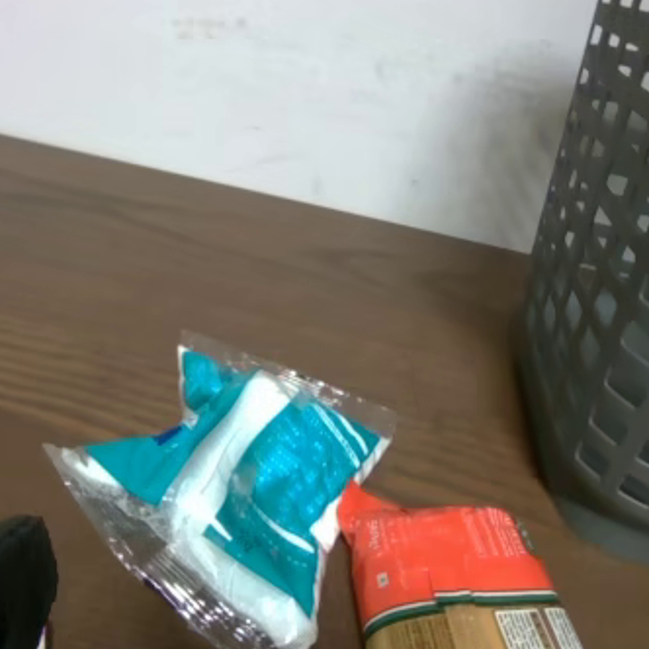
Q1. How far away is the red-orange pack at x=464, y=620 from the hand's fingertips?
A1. 0.160 m

